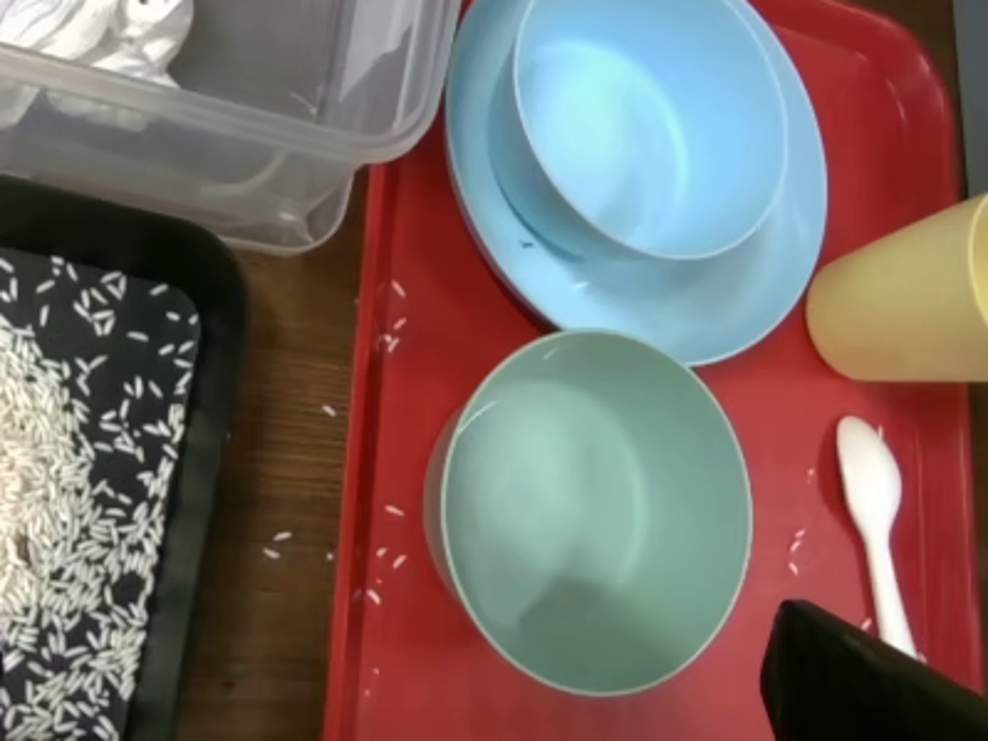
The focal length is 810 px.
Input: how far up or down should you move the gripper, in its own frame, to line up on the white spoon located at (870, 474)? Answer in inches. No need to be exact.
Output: down by 5 inches
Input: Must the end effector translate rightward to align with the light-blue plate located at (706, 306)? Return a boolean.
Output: true
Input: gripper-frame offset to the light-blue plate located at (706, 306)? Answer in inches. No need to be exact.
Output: right by 5 inches, down by 2 inches and forward by 10 inches
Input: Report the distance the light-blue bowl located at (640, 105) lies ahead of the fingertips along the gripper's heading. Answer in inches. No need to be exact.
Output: 11 inches
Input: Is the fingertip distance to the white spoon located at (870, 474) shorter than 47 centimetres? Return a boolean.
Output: true
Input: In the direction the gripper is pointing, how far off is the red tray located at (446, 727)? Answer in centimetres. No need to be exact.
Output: 13 centimetres
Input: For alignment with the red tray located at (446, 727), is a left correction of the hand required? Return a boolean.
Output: false
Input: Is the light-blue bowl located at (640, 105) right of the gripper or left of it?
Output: right
